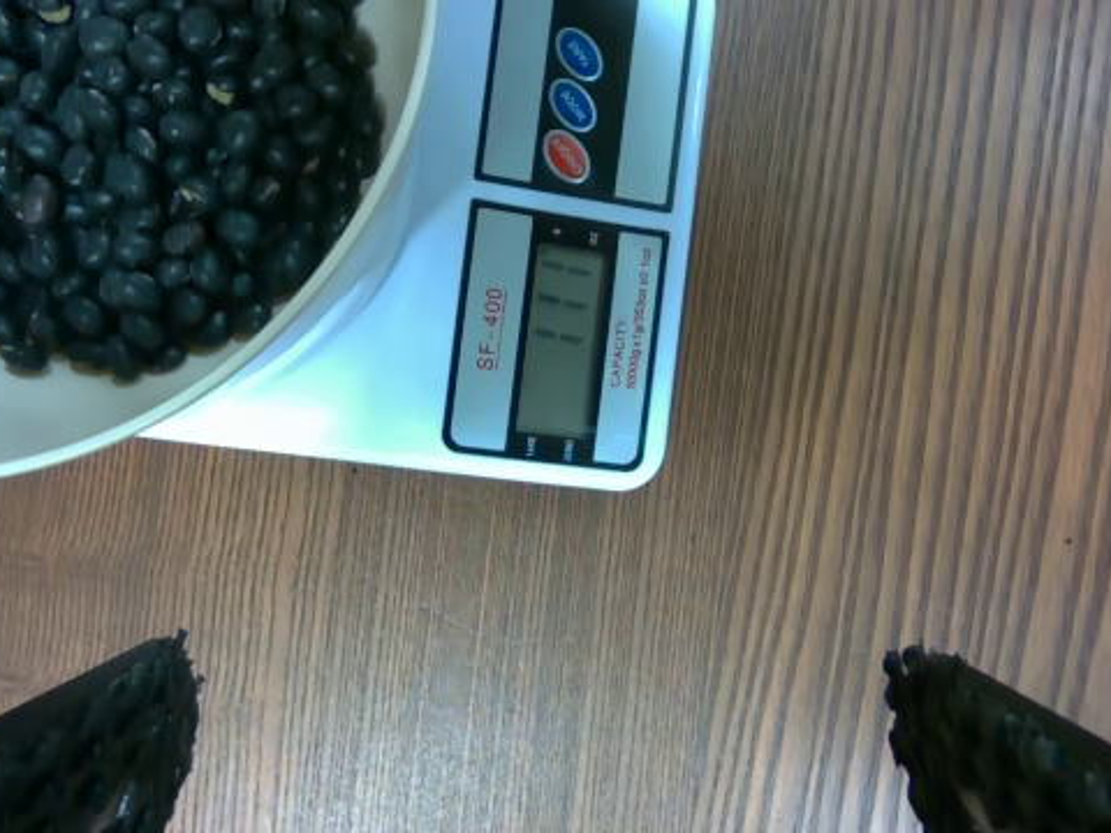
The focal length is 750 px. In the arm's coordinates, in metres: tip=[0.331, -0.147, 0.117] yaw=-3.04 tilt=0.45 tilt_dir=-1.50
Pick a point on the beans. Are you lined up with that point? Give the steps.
Beans: at (100, 186)
Where the gripper would land: (553, 531)
Gap right in the image ≈ -0.101 m
Gap up in the image ≈ 0.084 m
Image right, in the arm's axes = (cos(yaw), sin(yaw)) = (cos(-3.04), sin(-3.04)) = (-0.995, -0.101)
Image up, in the arm's axes = (-sin(yaw), cos(yaw)) = (0.101, -0.995)
Move = gap right × image right + gap up × image up = -0.101 × (-0.995, -0.101) + 0.084 × (0.101, -0.995) = (0.109, -0.073) m
Goal = tip + move = (0.331, -0.147) + (0.109, -0.073) = (0.440, -0.220) m
Length of the move = √(0.109² + (-0.073)²) = 0.131 m
Lined up (within 0.02 m)? 0.131 ≥ 0.02, so no
